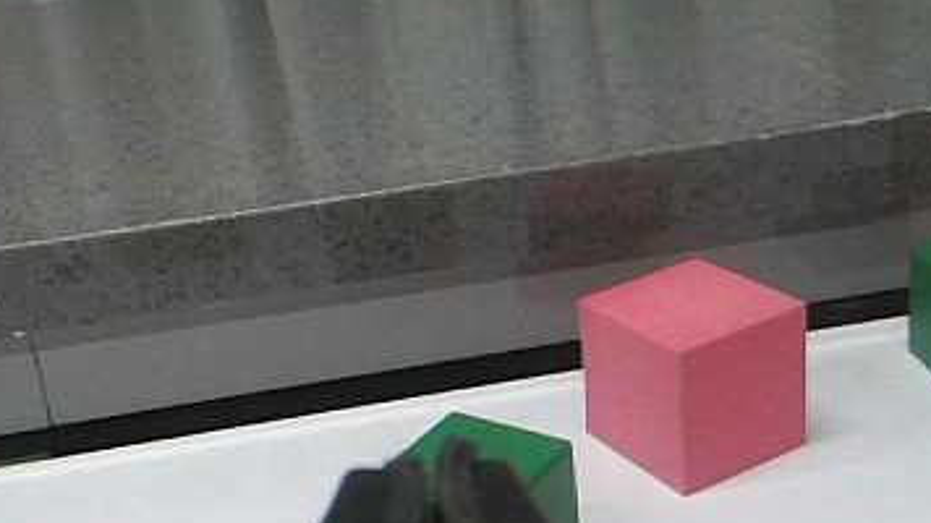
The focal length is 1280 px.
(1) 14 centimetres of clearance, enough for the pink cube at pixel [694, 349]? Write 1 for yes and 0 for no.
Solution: 1
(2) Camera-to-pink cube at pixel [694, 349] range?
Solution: around 44.9 centimetres
